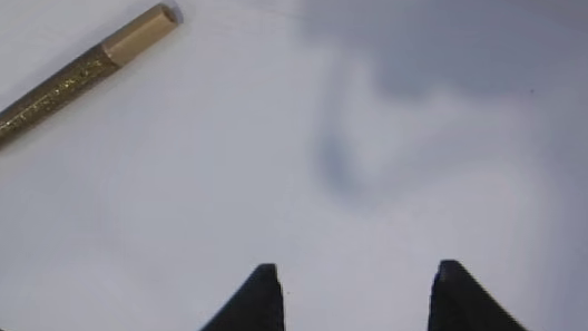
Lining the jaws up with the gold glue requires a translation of 118 mm left and 8 mm up.
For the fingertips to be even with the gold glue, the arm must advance 144 mm.
